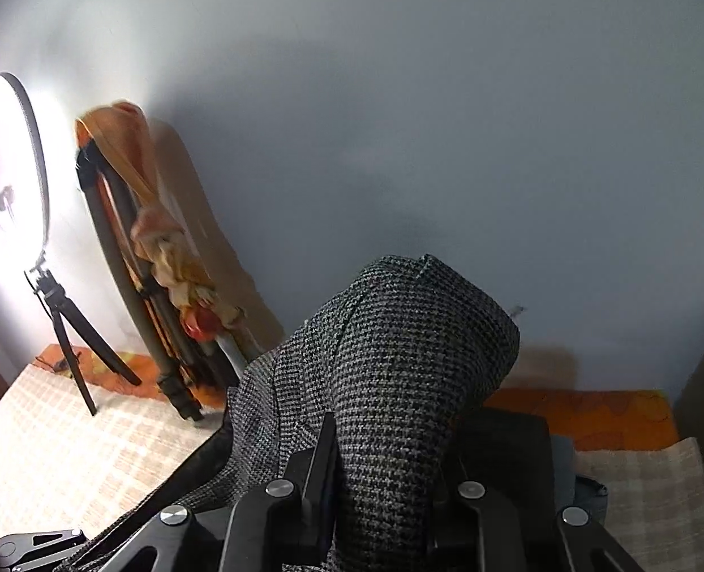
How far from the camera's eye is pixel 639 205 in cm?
16.8

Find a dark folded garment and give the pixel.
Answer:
(513, 443)

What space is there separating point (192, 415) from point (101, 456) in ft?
0.511

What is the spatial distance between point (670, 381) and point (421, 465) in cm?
31.9

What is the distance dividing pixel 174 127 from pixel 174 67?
0.166 ft

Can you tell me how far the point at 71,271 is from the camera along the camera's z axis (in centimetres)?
39.1

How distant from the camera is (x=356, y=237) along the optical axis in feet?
0.819

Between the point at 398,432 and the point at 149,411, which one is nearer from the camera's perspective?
the point at 398,432

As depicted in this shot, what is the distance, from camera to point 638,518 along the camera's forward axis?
14.5 centimetres

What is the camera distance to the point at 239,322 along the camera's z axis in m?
0.269

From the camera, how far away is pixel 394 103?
190mm

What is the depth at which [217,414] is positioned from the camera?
329mm

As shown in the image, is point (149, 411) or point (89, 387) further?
point (89, 387)

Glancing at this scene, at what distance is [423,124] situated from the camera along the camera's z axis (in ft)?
0.633

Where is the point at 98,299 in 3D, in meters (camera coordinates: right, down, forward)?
(-0.363, 0.006, 0.407)

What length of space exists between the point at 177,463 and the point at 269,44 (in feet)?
1.177

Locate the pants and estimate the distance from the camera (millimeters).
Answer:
[394,369], 88 millimeters

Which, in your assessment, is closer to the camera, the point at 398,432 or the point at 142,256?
the point at 398,432

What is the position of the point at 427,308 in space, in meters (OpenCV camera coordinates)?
(0.021, 0.006, 0.098)

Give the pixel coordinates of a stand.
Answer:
(4, 166)
